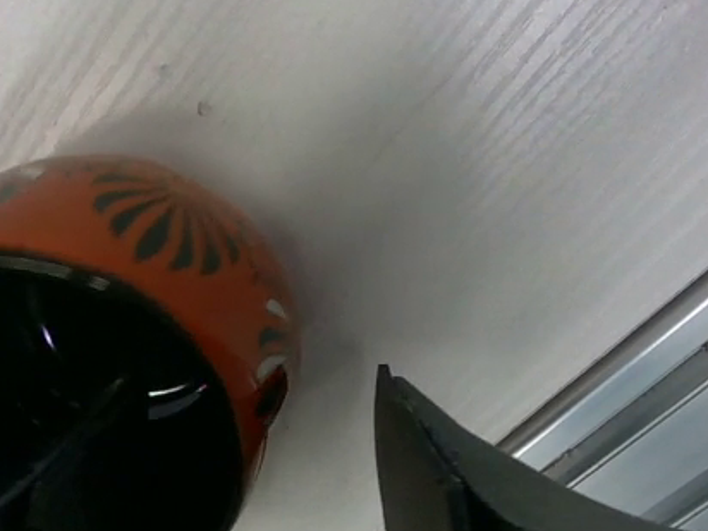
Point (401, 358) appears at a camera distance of 6.6 in.
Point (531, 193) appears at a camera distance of 6.0 in.
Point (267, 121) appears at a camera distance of 5.8 in.
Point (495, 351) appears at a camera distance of 6.6 in.
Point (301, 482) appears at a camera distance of 7.2 in.
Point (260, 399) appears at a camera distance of 4.5 in.
